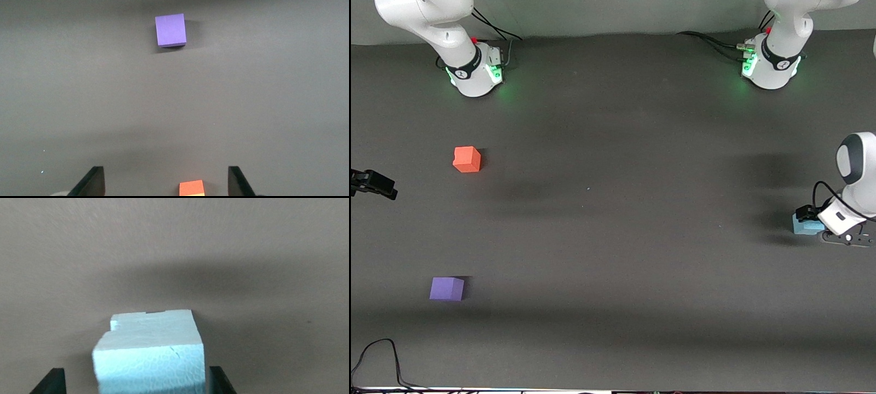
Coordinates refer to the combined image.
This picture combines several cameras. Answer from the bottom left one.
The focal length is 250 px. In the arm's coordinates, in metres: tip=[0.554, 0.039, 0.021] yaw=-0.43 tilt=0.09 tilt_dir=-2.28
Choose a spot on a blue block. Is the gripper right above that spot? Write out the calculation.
Blue block: at (151, 379)
Where the gripper would land: (138, 383)
Offset right in the image ≈ 0.011 m
Offset up in the image ≈ 0.024 m
Image right, in the arm's axes = (cos(yaw), sin(yaw)) = (cos(-0.43), sin(-0.43)) = (0.909, -0.417)
Image up, in the arm's axes = (-sin(yaw), cos(yaw)) = (0.417, 0.909)
Move = offset right · image right + offset up · image up = 0.011 · (0.909, -0.417) + 0.024 · (0.417, 0.909) = (0.020, 0.017) m
New position = tip + move = (0.554, 0.039) + (0.020, 0.017) = (0.574, 0.056) m
Distance to move = √(0.020² + 0.017²) = 0.026 m
Lined up (within 0.02 m)? 0.026 ≥ 0.02, so no
